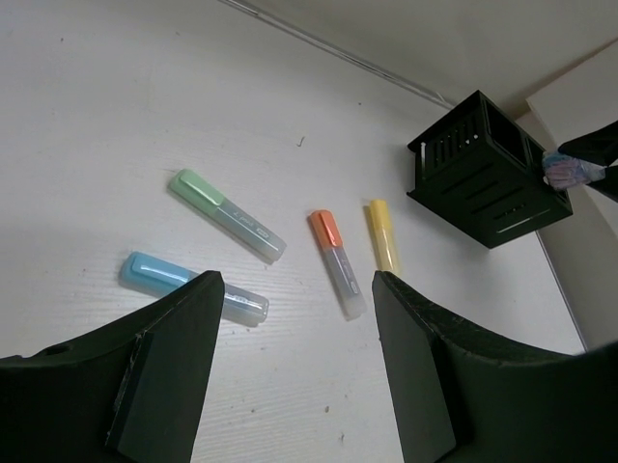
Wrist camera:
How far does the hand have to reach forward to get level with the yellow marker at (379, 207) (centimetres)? Something like 23.7 cm.
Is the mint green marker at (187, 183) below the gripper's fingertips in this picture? Nope.
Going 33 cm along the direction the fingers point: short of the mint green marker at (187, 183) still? Nope
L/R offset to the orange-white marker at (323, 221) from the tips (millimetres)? Something like 18 mm right.
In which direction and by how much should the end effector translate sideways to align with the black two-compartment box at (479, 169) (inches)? 8.7 in right or so.
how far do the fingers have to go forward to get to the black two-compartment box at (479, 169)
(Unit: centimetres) The black two-compartment box at (479, 169) is 28.6 cm ahead.
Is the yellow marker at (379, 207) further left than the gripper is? Nope
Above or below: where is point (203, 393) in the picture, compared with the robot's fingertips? In the picture, point (203, 393) is below the robot's fingertips.
